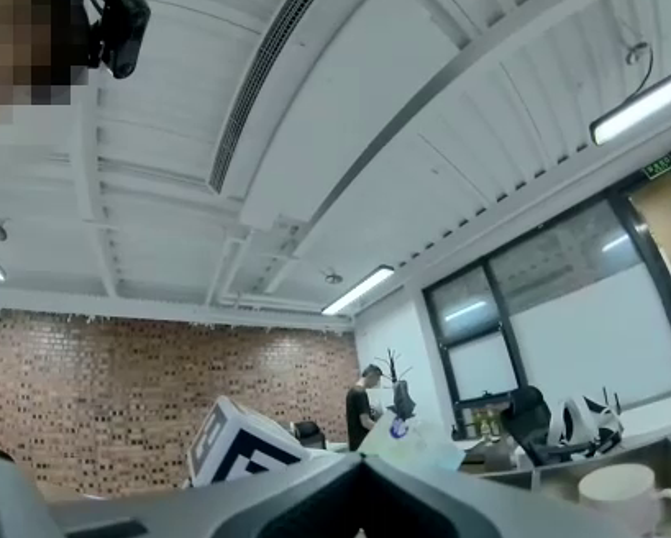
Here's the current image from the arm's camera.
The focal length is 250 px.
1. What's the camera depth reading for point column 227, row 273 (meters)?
2.99 m
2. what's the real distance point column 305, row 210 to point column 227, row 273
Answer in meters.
1.60 m
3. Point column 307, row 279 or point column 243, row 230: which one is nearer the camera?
point column 243, row 230
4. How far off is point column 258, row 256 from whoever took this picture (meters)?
3.04 m
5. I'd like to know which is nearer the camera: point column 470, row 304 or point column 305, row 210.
point column 305, row 210
